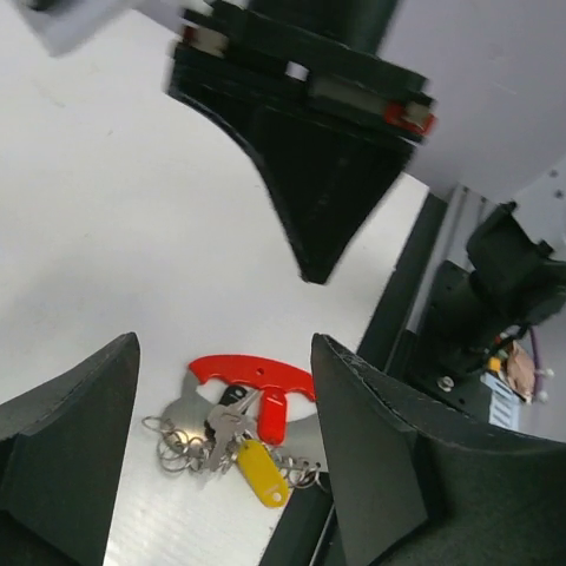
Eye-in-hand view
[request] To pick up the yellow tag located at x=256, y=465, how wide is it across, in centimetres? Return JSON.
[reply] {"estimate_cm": 2.2}
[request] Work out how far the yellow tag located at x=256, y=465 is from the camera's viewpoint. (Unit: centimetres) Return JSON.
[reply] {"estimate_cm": 31.9}
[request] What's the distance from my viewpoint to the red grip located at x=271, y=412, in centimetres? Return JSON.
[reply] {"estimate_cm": 35.4}
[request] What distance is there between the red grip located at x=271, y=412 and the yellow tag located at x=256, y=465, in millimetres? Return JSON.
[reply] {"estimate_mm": 46}
